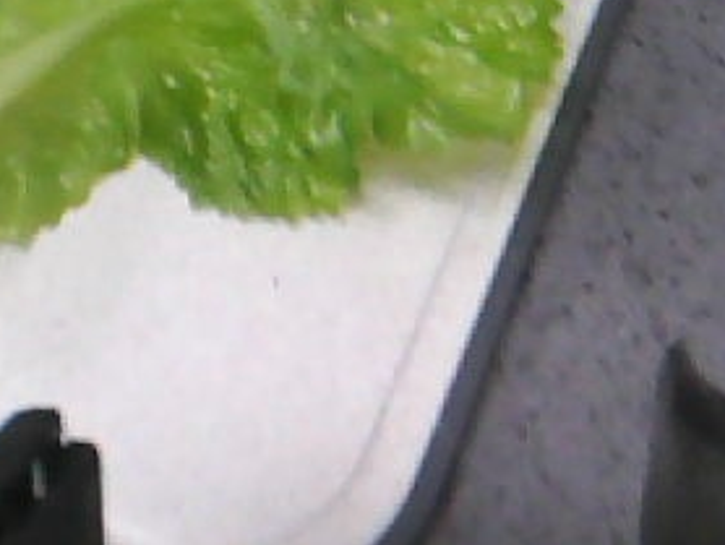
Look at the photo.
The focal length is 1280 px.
From where the picture was taken, the spot at (559, 262) is about 27.7 cm away.
Relative to the camera, the lettuce seen at (209, 45) sits at a depth of 26.5 cm.
The camera is separated from the spot at (259, 199) by 26.6 cm.
